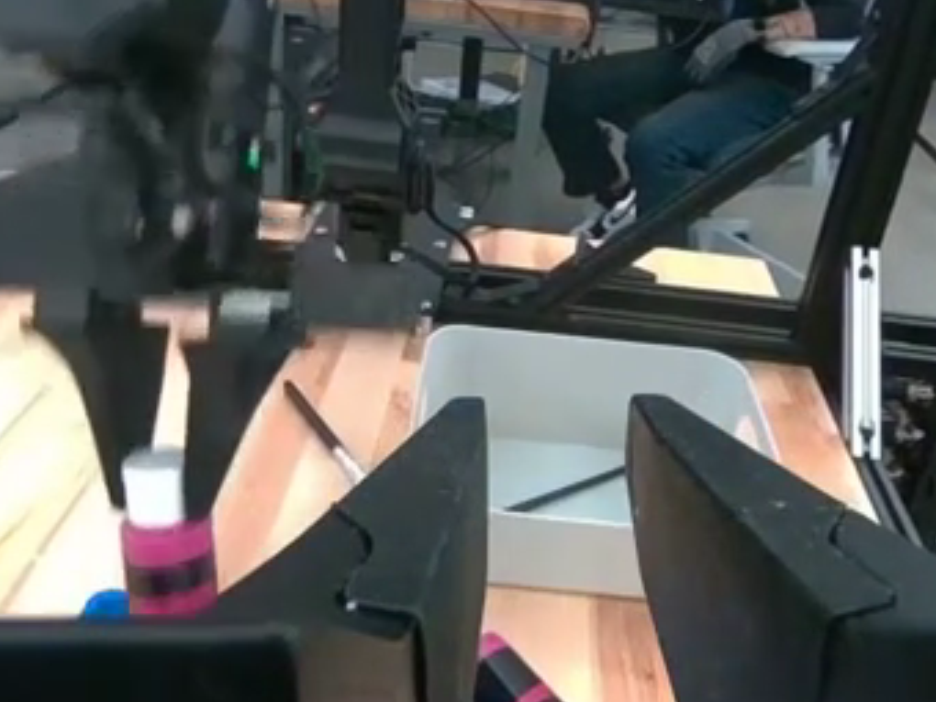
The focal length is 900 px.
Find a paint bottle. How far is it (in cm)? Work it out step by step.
Position in the image: (166, 543)
Edge pixels: (121, 536), (211, 528)
Size in the image = sqrt((211 - 121)**2 + (536 - 528)**2) = 90 px
True size ~ 3.2 cm
Depth = focal length * true size / size in the image = 900 * 3.2 / 90 = 32.0 cm
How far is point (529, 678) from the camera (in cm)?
39.6
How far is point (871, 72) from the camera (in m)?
0.613
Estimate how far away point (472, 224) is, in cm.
87.2
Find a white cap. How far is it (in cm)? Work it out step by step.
Position in the image: (155, 466)
Edge pixels: (152, 450), (152, 527)
Size in the image = 527 - 450 = 77 px
True size ~ 2.8 cm
Depth = focal length * true size / size in the image = 900 * 2.8 / 77 = 32.7 cm
